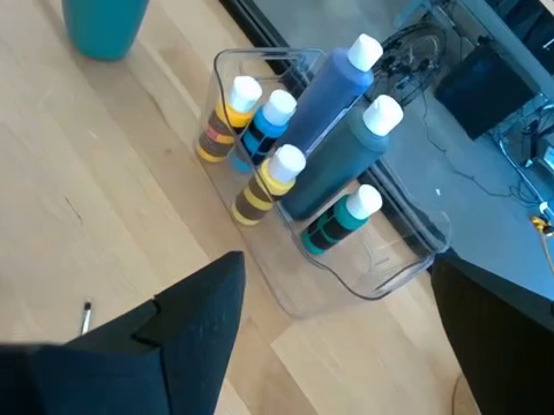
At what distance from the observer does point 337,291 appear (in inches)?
15.72

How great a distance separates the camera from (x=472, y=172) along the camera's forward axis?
2305mm

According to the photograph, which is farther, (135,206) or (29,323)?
(135,206)

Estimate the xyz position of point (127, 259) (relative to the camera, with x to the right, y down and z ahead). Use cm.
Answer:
(-12.3, 4.3, 32.1)

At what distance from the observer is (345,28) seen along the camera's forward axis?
244.4 centimetres

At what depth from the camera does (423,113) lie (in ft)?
7.798

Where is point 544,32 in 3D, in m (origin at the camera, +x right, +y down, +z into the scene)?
(1.695, -1.111, 2.217)

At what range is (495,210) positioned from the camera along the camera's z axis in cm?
221.7

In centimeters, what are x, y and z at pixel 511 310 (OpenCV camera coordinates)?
(4.5, 2.0, 6.8)

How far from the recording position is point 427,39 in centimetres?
170.5

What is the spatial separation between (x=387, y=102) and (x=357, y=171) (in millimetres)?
70

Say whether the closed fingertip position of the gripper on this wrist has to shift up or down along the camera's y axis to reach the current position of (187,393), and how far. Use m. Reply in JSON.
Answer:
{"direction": "down", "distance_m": 0.017}

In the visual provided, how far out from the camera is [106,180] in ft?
1.134

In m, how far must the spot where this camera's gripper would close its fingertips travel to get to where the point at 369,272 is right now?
0.337

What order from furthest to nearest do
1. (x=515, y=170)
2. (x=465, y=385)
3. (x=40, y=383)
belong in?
(x=515, y=170) → (x=465, y=385) → (x=40, y=383)

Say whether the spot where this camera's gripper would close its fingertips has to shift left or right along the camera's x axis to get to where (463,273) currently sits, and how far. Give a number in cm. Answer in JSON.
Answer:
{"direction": "right", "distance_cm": 2.5}

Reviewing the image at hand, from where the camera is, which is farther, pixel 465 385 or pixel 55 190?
pixel 465 385

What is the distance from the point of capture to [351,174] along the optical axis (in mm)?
346

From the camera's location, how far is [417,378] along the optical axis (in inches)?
15.35

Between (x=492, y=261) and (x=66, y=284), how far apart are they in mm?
2146

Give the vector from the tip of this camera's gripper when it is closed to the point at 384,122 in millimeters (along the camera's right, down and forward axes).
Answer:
(70, -88, 196)

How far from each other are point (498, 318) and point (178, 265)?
296mm

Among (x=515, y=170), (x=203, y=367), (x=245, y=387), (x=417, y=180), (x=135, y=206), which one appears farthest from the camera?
(x=515, y=170)

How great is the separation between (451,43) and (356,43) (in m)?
2.866

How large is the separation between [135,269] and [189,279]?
0.255 m

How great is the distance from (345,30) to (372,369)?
2.476 m
